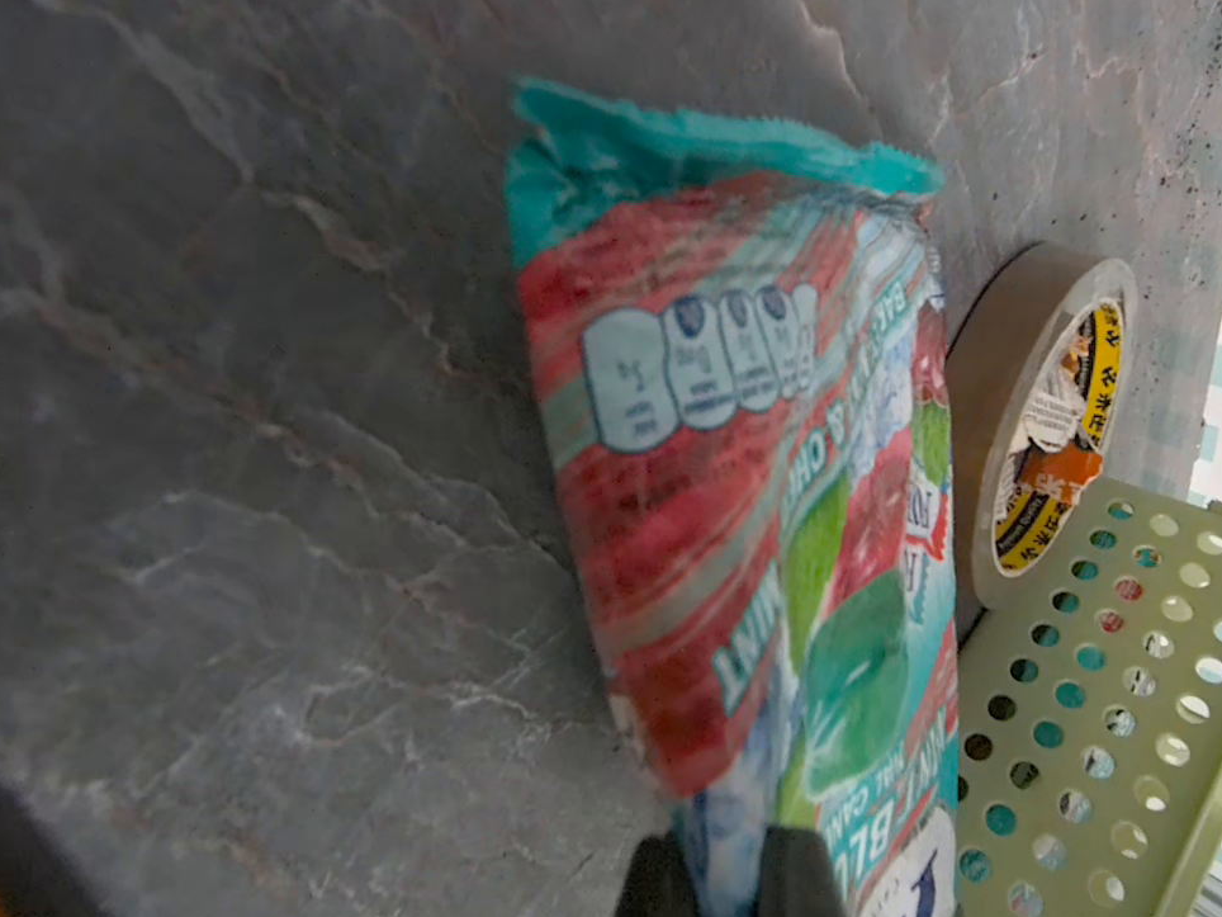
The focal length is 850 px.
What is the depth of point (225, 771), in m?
0.108
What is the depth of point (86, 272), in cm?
8.1
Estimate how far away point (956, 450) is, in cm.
21.9
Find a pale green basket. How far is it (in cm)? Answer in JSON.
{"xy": [1113, 722], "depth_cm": 26.2}
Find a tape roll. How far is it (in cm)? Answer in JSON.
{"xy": [1028, 320], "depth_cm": 21.9}
